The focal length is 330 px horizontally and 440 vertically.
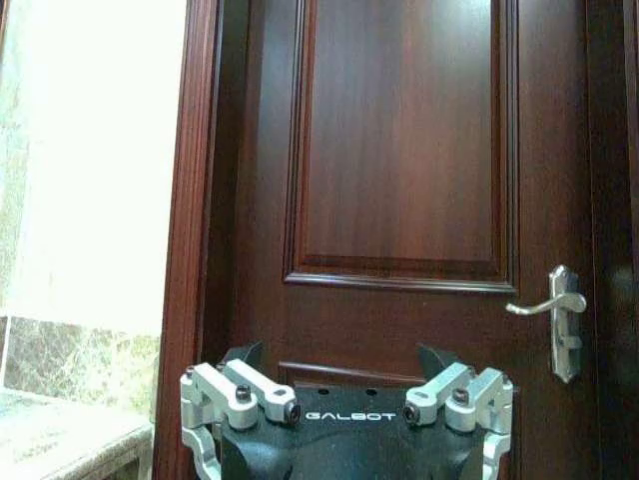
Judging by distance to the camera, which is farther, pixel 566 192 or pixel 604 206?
pixel 566 192

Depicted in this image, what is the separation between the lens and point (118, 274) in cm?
63.6

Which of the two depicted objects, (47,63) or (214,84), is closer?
(214,84)

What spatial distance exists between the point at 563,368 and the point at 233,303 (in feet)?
2.01

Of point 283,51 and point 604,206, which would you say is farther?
point 283,51

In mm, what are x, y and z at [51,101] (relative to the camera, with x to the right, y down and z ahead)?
(-603, -238, 716)

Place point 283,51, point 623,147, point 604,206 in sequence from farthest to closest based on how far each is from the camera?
point 283,51 > point 604,206 > point 623,147

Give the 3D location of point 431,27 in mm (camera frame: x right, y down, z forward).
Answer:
(215, -326, 647)

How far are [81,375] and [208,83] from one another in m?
0.49

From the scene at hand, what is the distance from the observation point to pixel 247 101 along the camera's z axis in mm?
727

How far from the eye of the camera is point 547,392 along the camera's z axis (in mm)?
551

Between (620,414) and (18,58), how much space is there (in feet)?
4.00

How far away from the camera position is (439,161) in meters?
0.62

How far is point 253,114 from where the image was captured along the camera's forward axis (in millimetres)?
720

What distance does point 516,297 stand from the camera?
22.58 inches

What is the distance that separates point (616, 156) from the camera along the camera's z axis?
0.50 metres

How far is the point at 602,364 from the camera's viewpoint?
0.52 meters

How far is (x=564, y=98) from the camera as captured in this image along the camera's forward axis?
57.9 centimetres

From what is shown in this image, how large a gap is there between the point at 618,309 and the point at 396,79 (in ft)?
1.54

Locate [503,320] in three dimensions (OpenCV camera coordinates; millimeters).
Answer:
(319, 100, 576)

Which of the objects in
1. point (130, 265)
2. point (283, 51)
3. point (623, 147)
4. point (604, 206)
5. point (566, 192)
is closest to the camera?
point (623, 147)

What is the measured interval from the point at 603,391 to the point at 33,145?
1153 mm

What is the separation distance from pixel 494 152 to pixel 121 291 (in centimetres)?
73.7
